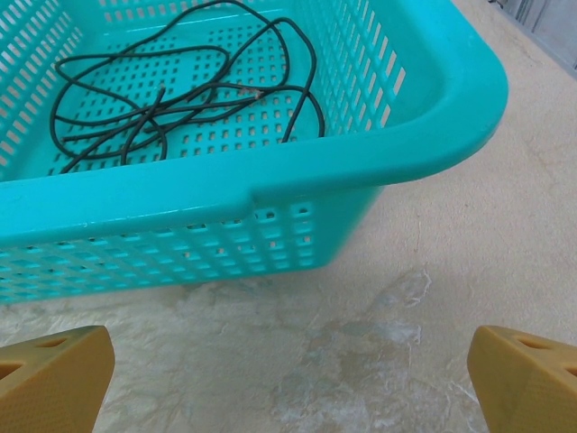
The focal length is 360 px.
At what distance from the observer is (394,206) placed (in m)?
0.193

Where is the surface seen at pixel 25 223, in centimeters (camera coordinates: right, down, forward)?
(-5.2, 0.2, 7.1)

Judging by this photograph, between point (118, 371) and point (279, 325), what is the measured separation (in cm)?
7.3

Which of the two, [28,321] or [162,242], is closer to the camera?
[162,242]

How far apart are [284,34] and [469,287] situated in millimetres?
257

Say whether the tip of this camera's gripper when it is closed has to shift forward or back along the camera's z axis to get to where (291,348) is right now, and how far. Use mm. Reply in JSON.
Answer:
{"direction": "forward", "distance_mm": 59}

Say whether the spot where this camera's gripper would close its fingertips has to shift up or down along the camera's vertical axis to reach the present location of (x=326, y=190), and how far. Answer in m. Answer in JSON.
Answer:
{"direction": "up", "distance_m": 0.039}

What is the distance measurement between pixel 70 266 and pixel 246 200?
98 mm

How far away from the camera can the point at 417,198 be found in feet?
0.641

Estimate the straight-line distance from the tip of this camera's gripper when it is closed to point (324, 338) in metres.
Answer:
0.065

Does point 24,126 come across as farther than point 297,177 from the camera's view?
Yes

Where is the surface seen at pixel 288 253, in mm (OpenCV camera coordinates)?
(1, 15, 143)

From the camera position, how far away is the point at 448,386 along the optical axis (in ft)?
0.454

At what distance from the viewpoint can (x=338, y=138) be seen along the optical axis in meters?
0.074

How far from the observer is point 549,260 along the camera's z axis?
0.545ft

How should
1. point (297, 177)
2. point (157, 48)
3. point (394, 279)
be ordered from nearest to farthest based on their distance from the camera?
1. point (297, 177)
2. point (394, 279)
3. point (157, 48)

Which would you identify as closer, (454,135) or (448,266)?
(454,135)

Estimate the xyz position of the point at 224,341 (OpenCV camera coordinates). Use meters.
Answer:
(-0.027, 0.056, 0.158)

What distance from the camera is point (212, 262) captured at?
142 mm

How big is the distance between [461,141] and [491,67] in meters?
0.027

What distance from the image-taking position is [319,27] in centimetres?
24.1

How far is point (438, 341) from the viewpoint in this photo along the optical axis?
0.149 metres

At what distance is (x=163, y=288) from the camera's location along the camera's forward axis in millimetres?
176

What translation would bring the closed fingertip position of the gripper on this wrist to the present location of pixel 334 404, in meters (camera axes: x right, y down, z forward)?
(0.018, 0.041, 0.045)

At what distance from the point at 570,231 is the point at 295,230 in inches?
5.82

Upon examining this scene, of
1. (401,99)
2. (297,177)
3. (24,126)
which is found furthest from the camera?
(24,126)

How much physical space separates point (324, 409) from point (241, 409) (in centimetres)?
3.3
